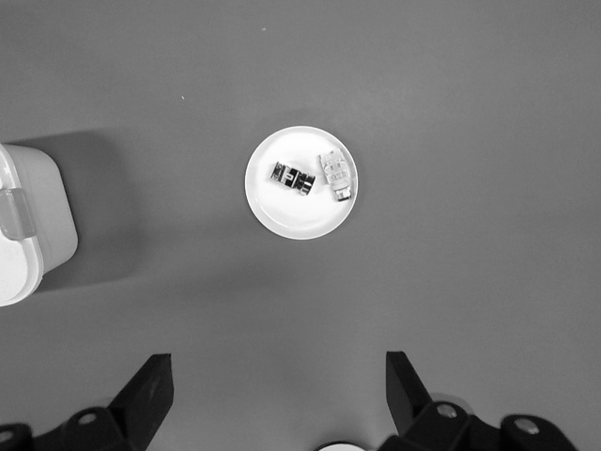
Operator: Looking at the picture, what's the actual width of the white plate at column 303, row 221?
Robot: About 18.6 centimetres.
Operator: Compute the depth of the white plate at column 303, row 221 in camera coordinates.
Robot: About 61.7 centimetres.
